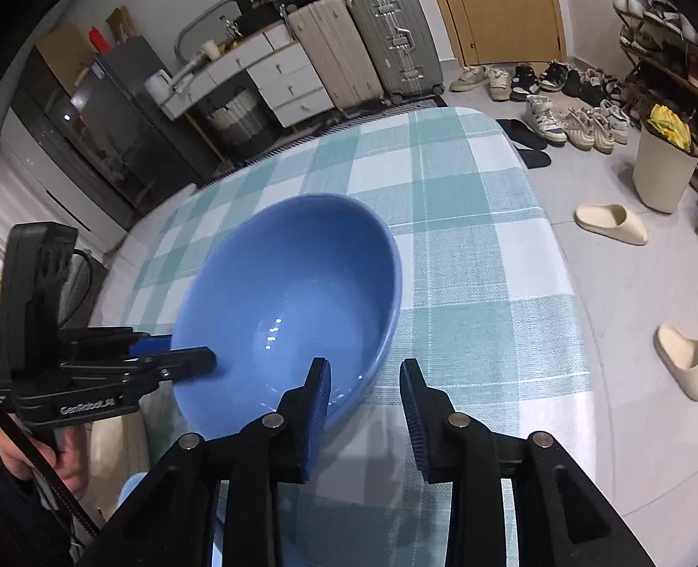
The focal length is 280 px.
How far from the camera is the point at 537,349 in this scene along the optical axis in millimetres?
156

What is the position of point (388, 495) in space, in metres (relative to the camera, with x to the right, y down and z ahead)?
(0.024, 0.138, 0.146)

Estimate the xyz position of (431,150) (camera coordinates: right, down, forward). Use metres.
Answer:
(0.097, -0.163, 0.307)

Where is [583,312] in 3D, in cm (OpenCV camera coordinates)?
(56.4, 6.2, 50.8)

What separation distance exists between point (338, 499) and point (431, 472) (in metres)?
0.14

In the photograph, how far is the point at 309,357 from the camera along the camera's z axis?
0.650 feet

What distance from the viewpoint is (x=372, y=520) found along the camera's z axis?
13.9 cm

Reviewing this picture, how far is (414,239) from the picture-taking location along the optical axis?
0.25 m

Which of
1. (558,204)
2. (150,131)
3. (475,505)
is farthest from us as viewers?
(150,131)

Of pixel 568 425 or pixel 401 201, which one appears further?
pixel 401 201

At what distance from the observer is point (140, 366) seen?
0.12m

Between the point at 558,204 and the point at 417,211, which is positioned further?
the point at 558,204

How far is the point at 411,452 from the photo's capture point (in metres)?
0.16

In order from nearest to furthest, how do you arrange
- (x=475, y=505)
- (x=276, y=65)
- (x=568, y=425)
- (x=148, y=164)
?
(x=475, y=505) < (x=568, y=425) < (x=276, y=65) < (x=148, y=164)

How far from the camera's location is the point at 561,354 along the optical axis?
147 mm

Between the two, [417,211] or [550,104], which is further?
[550,104]

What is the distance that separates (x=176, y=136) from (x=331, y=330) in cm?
209.8

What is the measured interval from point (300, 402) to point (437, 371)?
0.12 metres

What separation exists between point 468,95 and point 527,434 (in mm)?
1644

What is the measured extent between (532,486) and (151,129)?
2.23 m

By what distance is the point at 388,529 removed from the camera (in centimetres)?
13.2

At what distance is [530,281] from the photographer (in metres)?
0.18

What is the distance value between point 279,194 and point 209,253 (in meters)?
0.13
